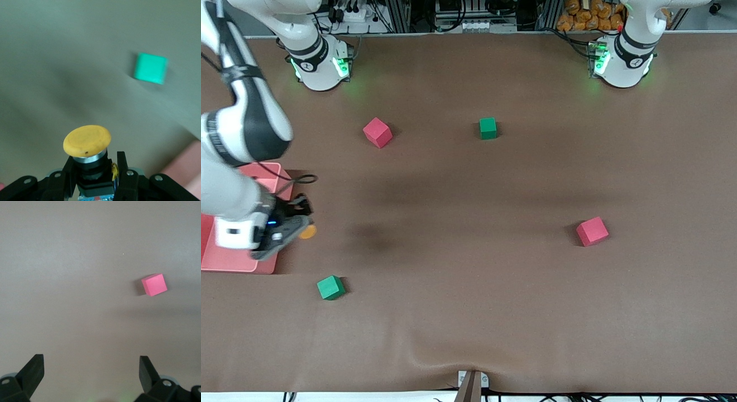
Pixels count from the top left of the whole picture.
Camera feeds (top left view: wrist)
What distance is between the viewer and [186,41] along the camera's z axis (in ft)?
1.083

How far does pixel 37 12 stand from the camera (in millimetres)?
362

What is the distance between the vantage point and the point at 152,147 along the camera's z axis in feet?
1.209

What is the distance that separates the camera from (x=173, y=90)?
1.136 ft

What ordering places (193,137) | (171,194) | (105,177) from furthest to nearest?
(193,137) → (105,177) → (171,194)

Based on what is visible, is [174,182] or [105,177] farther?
[105,177]

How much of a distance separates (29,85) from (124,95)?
8.74 inches

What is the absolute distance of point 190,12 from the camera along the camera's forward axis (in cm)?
32.2

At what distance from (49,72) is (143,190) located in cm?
33.3

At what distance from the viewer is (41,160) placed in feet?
1.342

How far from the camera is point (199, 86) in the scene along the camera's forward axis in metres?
0.338

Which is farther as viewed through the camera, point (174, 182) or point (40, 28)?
point (40, 28)

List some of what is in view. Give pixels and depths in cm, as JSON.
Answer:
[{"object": "button", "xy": [88, 142], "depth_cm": 13.2}]

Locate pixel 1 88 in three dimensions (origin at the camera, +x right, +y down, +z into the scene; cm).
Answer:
(-23.5, -2.9, 39.7)

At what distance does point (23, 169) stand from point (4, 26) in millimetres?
347

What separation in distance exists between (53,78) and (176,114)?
290mm

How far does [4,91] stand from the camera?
397 mm

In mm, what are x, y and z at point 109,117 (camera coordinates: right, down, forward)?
(22, 40, 373)
